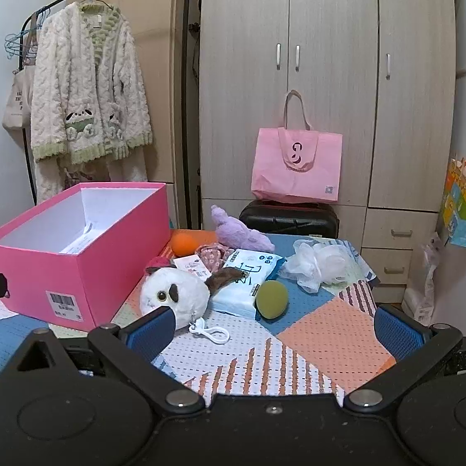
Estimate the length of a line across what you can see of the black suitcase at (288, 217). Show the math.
Actual size ≈ 35.0 cm
Endpoints: (240, 214), (338, 222)
Size in the image = √((338 - 240)² + (222 - 214)²) = 98 px
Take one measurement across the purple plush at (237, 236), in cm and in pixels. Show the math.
Actual size ≈ 4.1 cm
Endpoints: (231, 247), (245, 225)
Size in the image = √((245 - 231)² + (247 - 225)²) = 26 px
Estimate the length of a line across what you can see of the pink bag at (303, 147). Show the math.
Actual size ≈ 30.8 cm
Endpoints: (257, 143), (342, 151)
Size in the image = √((342 - 257)² + (151 - 143)²) = 85 px
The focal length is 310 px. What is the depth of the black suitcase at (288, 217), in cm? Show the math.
Distance from the camera = focal length × actual size / size in the image = 310 × 35.0 / 98 = 110.7 cm
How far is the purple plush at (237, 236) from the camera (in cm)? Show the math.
Distance from the camera = focal length × actual size / size in the image = 310 × 4.1 / 26 = 48.9 cm
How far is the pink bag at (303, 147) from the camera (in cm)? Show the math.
Distance from the camera = focal length × actual size / size in the image = 310 × 30.8 / 85 = 112.3 cm
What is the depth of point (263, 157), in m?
1.094
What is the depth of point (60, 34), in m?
0.697
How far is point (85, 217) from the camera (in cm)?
56.1
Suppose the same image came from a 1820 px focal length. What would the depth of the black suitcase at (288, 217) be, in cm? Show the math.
Distance from the camera = focal length × actual size / size in the image = 1820 × 35.0 / 98 = 650.0 cm
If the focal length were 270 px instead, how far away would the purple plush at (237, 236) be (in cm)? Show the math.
Distance from the camera = focal length × actual size / size in the image = 270 × 4.1 / 26 = 42.6 cm
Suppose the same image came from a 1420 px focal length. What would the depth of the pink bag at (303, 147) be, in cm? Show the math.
Distance from the camera = focal length × actual size / size in the image = 1420 × 30.8 / 85 = 514.5 cm
